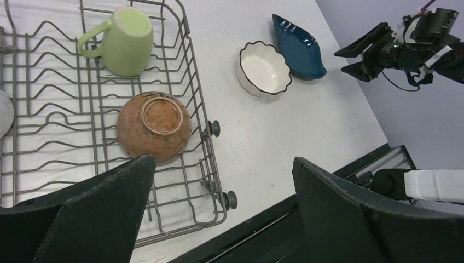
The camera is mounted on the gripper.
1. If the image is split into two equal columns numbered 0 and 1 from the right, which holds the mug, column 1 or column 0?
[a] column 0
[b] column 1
b
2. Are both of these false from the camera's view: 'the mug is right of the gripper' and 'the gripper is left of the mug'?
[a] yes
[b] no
a
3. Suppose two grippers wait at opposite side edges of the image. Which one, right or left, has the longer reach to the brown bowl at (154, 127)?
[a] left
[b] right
b
